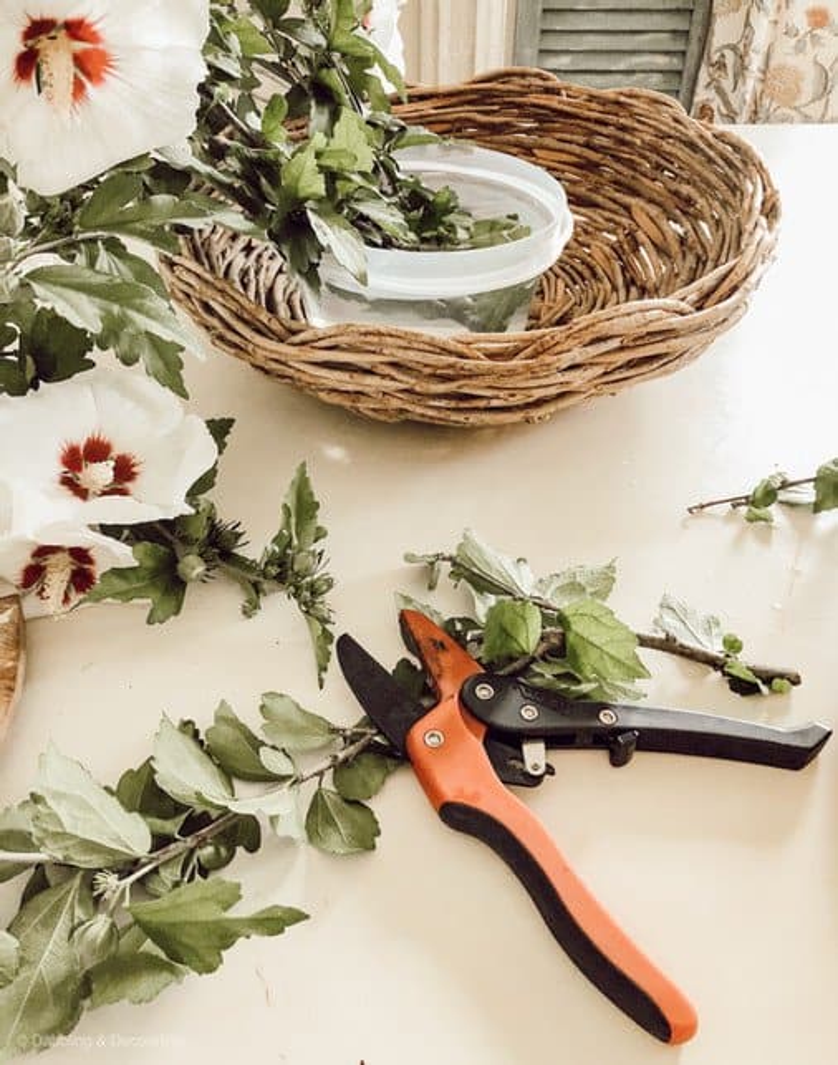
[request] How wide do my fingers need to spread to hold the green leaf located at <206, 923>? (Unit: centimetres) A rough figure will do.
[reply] 3
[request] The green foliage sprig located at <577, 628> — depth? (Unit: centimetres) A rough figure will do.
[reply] 67
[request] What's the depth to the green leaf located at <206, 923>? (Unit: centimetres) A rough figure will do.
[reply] 57
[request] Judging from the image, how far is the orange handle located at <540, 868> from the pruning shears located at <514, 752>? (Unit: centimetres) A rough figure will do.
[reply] 6
